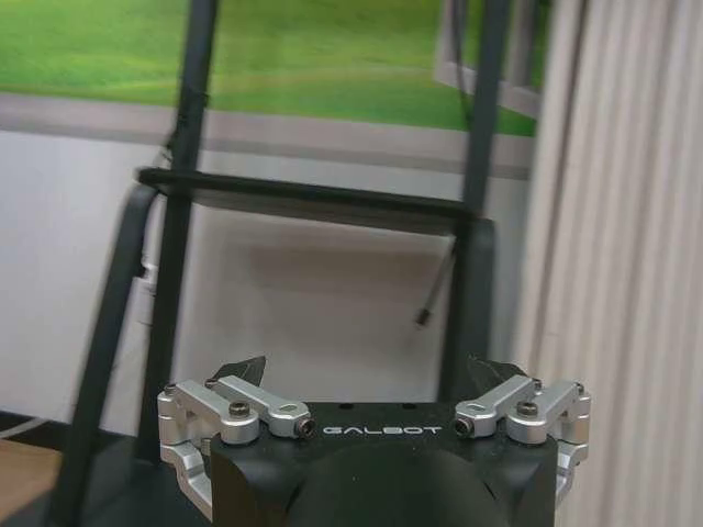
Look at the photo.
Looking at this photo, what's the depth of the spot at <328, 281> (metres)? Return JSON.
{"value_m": 0.88}

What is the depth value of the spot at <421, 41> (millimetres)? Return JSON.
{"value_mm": 858}

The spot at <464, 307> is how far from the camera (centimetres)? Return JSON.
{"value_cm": 60}

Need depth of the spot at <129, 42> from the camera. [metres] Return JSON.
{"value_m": 0.94}

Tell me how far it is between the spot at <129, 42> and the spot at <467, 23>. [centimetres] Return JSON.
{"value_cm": 72}

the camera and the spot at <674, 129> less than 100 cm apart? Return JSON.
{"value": true}

